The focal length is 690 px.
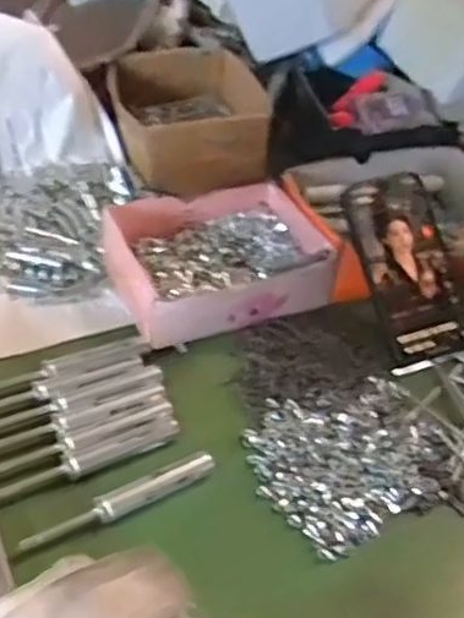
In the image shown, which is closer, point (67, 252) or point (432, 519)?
point (432, 519)

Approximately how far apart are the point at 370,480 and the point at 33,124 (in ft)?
1.736

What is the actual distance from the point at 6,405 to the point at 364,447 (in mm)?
269

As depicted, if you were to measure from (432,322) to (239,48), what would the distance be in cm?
45.7

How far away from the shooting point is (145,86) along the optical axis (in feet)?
2.675

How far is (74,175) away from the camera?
749mm

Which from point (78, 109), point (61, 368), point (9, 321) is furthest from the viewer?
point (78, 109)

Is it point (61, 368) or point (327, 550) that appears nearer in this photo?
point (327, 550)

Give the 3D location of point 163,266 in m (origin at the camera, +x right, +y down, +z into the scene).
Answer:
(-0.065, -0.036, 0.647)

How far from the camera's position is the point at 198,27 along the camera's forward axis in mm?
903

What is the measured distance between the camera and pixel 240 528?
1.509 ft

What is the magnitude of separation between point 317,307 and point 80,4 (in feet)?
1.988

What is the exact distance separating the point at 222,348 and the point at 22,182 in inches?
12.50

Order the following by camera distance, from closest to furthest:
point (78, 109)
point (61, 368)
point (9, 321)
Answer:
point (61, 368)
point (9, 321)
point (78, 109)

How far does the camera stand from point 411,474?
1.626 ft

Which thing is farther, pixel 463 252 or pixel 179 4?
pixel 179 4

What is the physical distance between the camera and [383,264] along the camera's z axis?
593 mm

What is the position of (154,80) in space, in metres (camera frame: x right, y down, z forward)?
(-0.089, -0.249, 0.810)

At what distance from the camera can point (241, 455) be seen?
506 mm

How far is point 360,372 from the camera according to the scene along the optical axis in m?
0.568

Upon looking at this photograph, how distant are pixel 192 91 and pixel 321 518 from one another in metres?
0.536

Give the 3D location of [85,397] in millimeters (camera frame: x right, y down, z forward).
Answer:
(-114, 69, 520)

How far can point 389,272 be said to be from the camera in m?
0.594
